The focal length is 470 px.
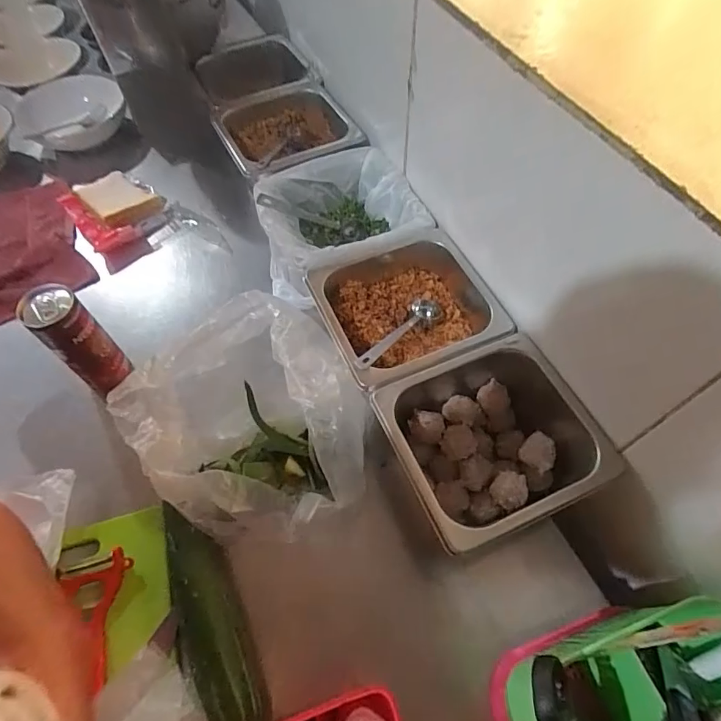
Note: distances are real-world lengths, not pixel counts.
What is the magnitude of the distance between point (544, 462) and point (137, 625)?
0.390 meters

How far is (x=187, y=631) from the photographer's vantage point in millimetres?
395

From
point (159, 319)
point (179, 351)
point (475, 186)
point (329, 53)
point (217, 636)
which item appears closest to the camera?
point (217, 636)

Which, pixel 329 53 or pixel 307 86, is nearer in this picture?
pixel 307 86

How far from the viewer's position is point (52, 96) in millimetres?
802

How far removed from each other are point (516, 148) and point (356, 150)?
0.799 feet

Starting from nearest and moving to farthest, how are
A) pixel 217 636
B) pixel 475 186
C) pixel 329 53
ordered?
1. pixel 217 636
2. pixel 475 186
3. pixel 329 53

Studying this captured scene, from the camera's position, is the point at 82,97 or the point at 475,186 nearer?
the point at 475,186

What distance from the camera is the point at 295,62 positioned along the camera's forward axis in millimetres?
736

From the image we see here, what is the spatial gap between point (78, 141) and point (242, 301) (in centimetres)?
56.9

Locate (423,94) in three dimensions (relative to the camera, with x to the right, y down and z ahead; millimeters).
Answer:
(67, -282, 502)

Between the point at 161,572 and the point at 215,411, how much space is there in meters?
0.161

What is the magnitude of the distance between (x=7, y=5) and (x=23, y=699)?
1240mm

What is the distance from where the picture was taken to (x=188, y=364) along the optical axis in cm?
46.1

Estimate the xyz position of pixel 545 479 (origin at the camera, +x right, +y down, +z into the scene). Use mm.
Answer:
(183, 118, 469)

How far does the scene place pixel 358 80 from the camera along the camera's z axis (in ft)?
2.747

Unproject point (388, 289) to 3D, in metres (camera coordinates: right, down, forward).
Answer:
(0.033, -0.084, 0.559)

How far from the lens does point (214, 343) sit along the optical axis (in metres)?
0.465

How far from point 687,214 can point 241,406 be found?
16.66 inches

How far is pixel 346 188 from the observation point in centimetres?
61.8

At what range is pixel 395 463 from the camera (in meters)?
0.533

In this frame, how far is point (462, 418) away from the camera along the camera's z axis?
473mm

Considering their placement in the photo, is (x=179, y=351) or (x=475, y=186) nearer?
(x=179, y=351)
